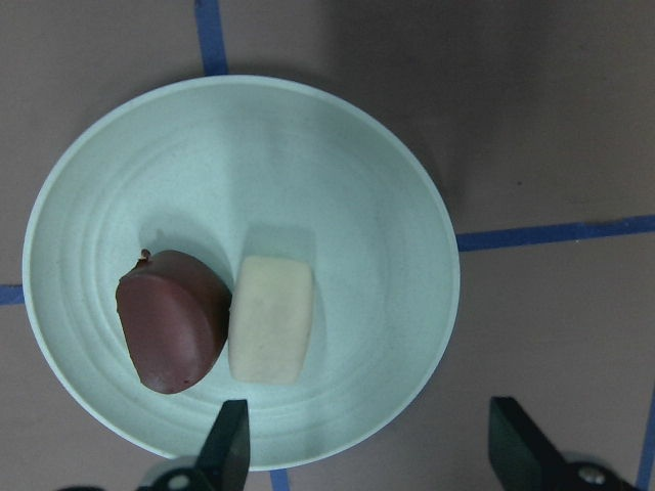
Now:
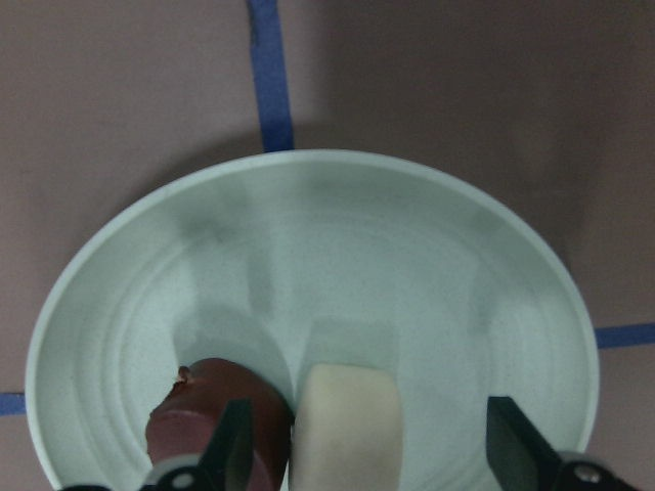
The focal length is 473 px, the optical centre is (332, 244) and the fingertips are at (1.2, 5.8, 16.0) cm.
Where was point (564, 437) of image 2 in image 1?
[442, 313]
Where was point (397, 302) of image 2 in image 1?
[312, 207]
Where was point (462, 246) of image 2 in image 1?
[358, 162]
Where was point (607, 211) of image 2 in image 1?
[466, 138]
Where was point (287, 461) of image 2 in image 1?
[226, 327]
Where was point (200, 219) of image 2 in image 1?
[157, 135]
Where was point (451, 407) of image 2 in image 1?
[359, 297]
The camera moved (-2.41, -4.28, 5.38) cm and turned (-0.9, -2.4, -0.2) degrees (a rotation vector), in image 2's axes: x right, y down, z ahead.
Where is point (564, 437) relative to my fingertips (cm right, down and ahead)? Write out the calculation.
In image 1: (442, 313)
Lens distortion: small
Corrected for the turn = (442, 313) rotated by (0.9, 2.4, 0.2) degrees = (463, 307)
Parallax in y = 307 − 437 = -130 px
Pixels from centre = 307 − 244 = 63 px
Depth = (focal length × move down − pixels from centre × move ahead) / parallax = (473 × (-4.28) − 63 × 5.38) / (-130) = (-2024.44 − 338.94) / (-130) = -2363.38 / (-130) = 18.2 cm
Right of the camera = (x − centre x) × depth / focal length = (564 − 332) × 18.2 / 473 = 8.9 cm
Down from the camera = (y − centre y) × depth / focal length = (437 − 244) × 18.2 / 473 = 7.4 cm
Offset = (right, down, depth) − fingertips = (8.9, 7.4, 18.2) − (1.2, 5.8, 16.0) = (7.7, 1.6, 2.2) cm
Would the fingertips close on that exact spot? no
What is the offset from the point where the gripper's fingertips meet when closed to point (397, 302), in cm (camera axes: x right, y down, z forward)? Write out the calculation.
In image 1: (312, 207)
Lens distortion: small
Corrected for the turn = (312, 207) rotated by (0.9, 2.4, 0.2) degrees = (332, 200)
Parallax in y = 200 − 302 = -102 px
Pixels from centre = 200 − 244 = -44 px
Depth = (focal length × move down − pixels from centre × move ahead) / parallax = (473 × (-4.28) − (-44) × 5.38) / (-102) = (-2024.44 − (-236.72)) / (-102) = -1787.72 / (-102) = 17.5 cm
Right of the camera = (x − centre x) × depth / focal length = (397 − 332) × 17.5 / 473 = 2.4 cm
Down from the camera = (y − centre y) × depth / focal length = (302 − 244) × 17.5 / 473 = 2.1 cm
Offset = (right, down, depth) − fingertips = (2.4, 2.1, 17.5) − (1.2, 5.8, 16.0) = (1.2, -3.7, 1.5) cm
Would the fingertips close on that exact spot? no
